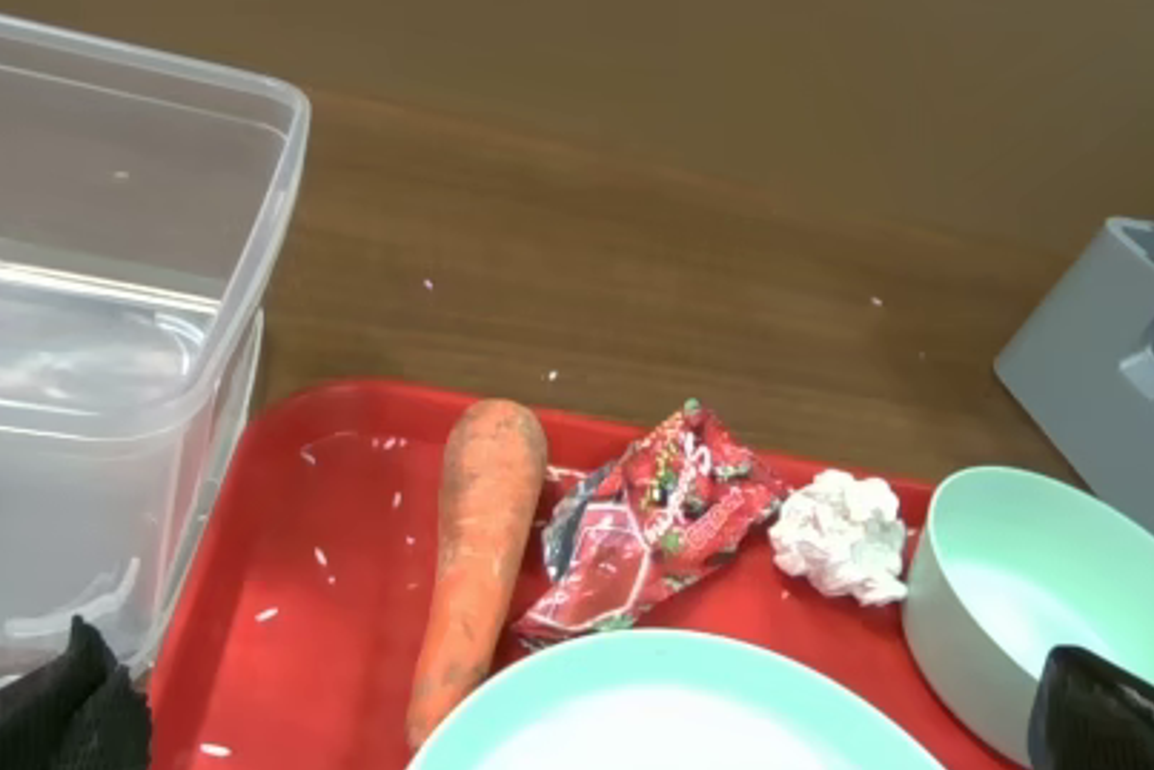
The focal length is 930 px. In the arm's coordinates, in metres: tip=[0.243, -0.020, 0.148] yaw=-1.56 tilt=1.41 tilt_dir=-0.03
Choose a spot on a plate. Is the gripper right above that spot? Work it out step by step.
Plate: at (671, 765)
Going straight down, the gripper lands: below the picture
Offset right in the picture ≈ 0.069 m
Offset up in the picture ≈ 0.089 m
Picture right, in the arm's axes = (cos(yaw), sin(yaw)) = (cos(-1.56), sin(-1.56)) = (0.011, -1.000)
Picture up, in the arm's axes = (-sin(yaw), cos(yaw)) = (1.000, 0.011)
Move = offset right · picture right + offset up · picture up = 0.069 · (0.011, -1.000) + 0.089 · (1.000, 0.011) = (0.090, -0.068) m
Goal = tip + move = (0.243, -0.020) + (0.090, -0.068) = (0.333, -0.088) m
Length of the move = √(0.090² + (-0.068)²) = 0.113 m
Lined up (within 0.02 m)? 0.113 ≥ 0.02, so no
